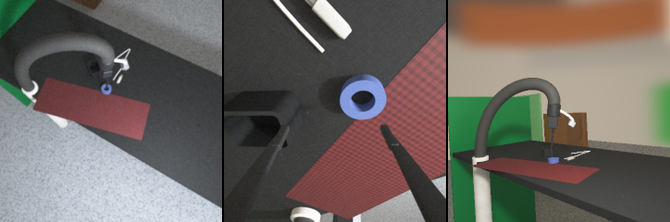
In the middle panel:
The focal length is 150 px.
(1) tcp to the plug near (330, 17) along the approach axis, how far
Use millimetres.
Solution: The approach-axis offset between the TCP and the plug near (330, 17) is 37 mm.
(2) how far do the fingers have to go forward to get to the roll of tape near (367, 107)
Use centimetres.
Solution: Only counting the approach direction, the roll of tape near (367, 107) is forward of the fingertip plane by 4.6 cm.
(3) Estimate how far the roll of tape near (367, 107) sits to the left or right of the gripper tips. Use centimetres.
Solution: Taken left-right from the claw, the roll of tape near (367, 107) is located 4.5 cm to the right.
